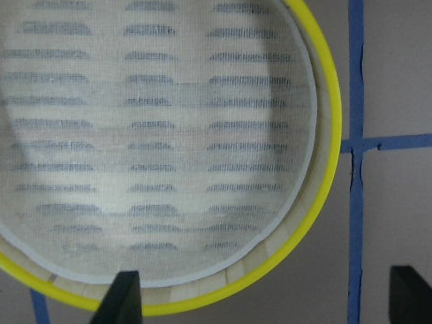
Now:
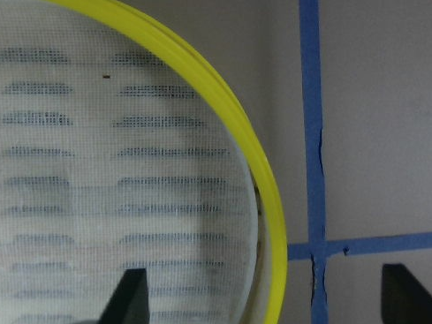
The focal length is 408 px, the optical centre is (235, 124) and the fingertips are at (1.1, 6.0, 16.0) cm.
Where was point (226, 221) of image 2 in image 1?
[290, 111]
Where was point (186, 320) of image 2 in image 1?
[258, 189]
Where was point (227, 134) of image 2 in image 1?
[294, 42]
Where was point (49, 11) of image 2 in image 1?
out of view
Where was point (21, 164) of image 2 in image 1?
[139, 65]
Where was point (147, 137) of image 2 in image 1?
[233, 44]
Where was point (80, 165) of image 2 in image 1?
[182, 66]
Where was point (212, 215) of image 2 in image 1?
[280, 107]
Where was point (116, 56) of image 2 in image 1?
out of view
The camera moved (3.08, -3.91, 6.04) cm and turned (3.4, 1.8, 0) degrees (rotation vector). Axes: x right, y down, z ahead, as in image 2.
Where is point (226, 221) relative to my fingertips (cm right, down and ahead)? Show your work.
Same point in image 1: (290, 111)
Lens distortion: small
With the camera's turn undone = (290, 111) rotated by (-3.4, -1.8, 0) degrees = (277, 135)
Disparity in y = 135 - 221 = -86 px
Pixels from centre = 135 - 124 = 11 px
Depth = (focal length · move down - pixels from centre · move ahead) / disparity = (408 · (-3.91) - 11 · 6.04) / (-86) = (-1595.28 - 66.44) / (-86) = -1661.72 / (-86) = 19.3 cm
Right of the camera = (x - centre x) · depth / focal length = (226 - 235) · 19.3 / 408 = -0.4 cm
Down from the camera = (y - centre y) · depth / focal length = (221 - 124) · 19.3 / 408 = 4.6 cm
From the fingertips = (right, down, depth) - fingertips = (-0.4, 4.6, 19.3) - (1.1, 6.0, 16.0) = (-1.5, -1.4, 3.3) cm
Between the fingers? no
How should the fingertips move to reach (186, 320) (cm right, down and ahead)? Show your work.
Same point in image 1: (258, 189)
Lens distortion: small
With the camera's turn undone = (258, 189) rotated by (-3.4, -1.8, 0) degrees = (245, 214)
Disparity in y = 214 - 320 = -106 px
Pixels from centre = 214 - 124 = 90 px
Depth = (focal length · move down - pixels from centre · move ahead) / disparity = (408 · (-3.91) - 90 · 6.04) / (-106) = (-1595.28 - 543.6) / (-106) = -2138.88 / (-106) = 20.2 cm
Right of the camera = (x - centre x) · depth / focal length = (186 - 235) · 20.2 / 408 = -2.4 cm
Down from the camera = (y - centre y) · depth / focal length = (320 - 124) · 20.2 / 408 = 9.7 cm
From the fingertips = (right, down, depth) - fingertips = (-2.4, 9.7, 20.2) - (1.1, 6.0, 16.0) = (-3.5, 3.7, 4.2) cm
Between the fingers? no
